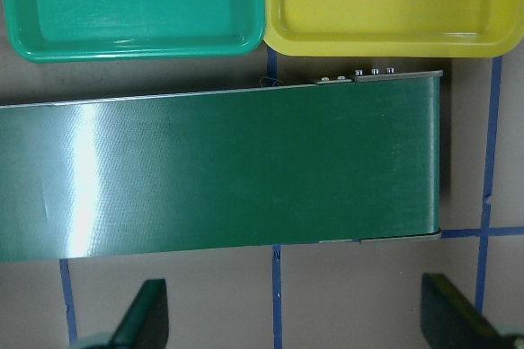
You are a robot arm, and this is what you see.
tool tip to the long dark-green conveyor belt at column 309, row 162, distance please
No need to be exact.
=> about 23 cm
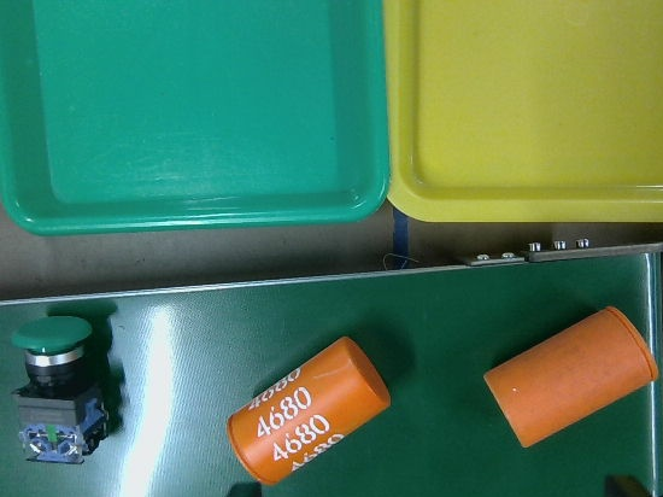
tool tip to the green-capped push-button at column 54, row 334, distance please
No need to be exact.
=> about 26 cm
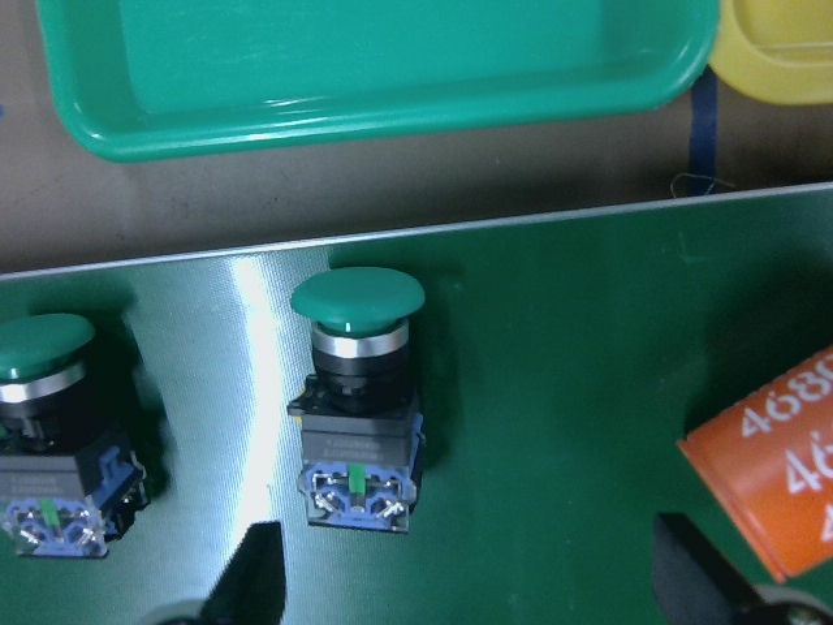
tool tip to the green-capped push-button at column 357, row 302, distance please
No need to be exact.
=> about 7 cm
